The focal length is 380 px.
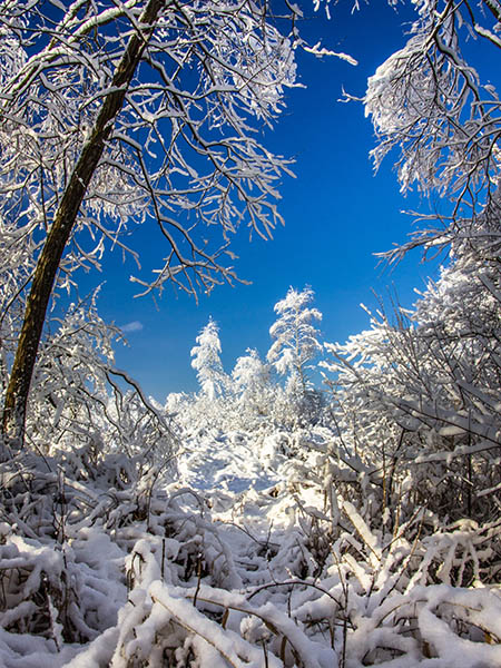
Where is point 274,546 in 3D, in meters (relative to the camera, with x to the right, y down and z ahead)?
(0.19, 1.64, 2.95)

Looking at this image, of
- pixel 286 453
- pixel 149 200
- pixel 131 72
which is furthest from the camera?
pixel 286 453

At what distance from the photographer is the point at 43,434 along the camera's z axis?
168 inches

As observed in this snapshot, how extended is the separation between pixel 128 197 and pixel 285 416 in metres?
12.0

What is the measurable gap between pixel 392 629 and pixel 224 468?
9.51 metres

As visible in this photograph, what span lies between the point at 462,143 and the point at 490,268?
159 centimetres

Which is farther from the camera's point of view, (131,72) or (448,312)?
(448,312)

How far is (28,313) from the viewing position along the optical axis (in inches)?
141

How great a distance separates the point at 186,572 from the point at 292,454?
30.2ft

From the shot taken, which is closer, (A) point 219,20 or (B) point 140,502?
(B) point 140,502

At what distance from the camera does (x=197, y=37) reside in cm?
365

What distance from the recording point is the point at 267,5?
4277mm

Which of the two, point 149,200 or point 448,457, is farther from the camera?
point 149,200

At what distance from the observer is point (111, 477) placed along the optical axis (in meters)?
3.44

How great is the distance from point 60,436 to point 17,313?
5.19 feet

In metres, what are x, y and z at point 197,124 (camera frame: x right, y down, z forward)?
(-0.59, -2.33, 4.24)

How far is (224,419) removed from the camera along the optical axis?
21109mm

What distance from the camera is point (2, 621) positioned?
1.30m

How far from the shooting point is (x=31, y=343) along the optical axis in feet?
11.7

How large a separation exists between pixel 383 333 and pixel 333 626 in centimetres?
442

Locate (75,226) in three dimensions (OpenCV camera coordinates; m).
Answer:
(-2.38, -1.46, 5.18)

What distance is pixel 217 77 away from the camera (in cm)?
523

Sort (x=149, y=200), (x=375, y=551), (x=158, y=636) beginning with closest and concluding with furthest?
1. (x=158, y=636)
2. (x=375, y=551)
3. (x=149, y=200)
